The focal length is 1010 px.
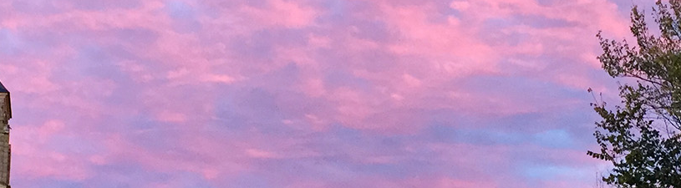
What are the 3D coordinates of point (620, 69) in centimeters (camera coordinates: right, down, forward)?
(512, -44, 1873)

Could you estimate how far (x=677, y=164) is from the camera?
17.1 metres

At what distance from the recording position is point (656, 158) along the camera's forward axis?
680 inches

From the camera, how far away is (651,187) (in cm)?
1713

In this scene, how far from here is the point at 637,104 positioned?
703 inches

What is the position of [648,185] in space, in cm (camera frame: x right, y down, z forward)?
(518, 155, 1713)

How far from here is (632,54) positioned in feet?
61.2

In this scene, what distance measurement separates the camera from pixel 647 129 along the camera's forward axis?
57.6 feet

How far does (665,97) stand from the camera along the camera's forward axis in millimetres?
17868

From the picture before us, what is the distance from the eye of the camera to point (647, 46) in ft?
60.9

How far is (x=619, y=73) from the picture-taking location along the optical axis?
1872cm
